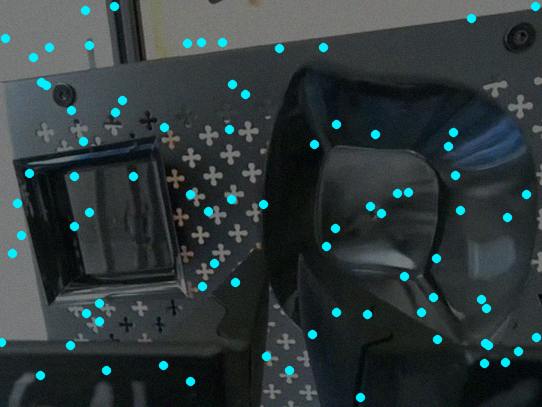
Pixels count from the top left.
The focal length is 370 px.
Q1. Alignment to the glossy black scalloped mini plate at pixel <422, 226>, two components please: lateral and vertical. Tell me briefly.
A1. 5.2cm right and 0.2cm up, then it's aligned.

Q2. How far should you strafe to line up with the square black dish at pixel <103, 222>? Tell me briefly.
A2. About 7.5cm left.

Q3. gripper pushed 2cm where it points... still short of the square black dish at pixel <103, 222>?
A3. Yes

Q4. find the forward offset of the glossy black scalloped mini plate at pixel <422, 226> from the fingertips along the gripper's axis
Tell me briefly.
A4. Looks like 2.9cm.

